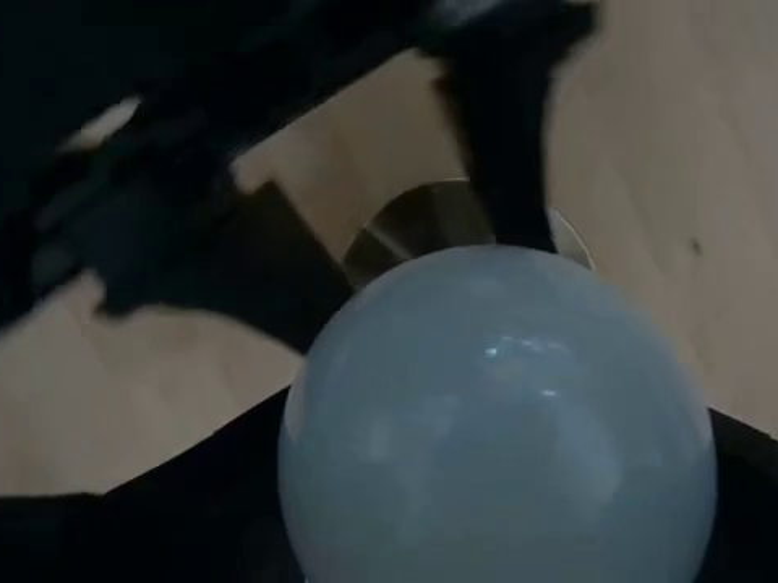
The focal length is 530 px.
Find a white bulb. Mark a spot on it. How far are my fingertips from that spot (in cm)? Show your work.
Where the fingertips would meet: at (473, 384), depth ≈ 10.9 cm
White bulb: at (495, 460), depth ≈ 6.1 cm
Ahead = object depth − fingertip depth = 6.1 − 10.9 = -4.8 cm
Right of the fingertips ≈ -0.2 cm
Down from the fingertips ≈ 0.1 cm
Distance = √(ahead² + right² + down²) = √((-4.8)² + (-0.2)² + 0.1²) = 4.8 cm
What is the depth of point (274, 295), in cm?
10.8
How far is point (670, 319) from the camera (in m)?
0.194
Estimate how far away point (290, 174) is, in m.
0.191
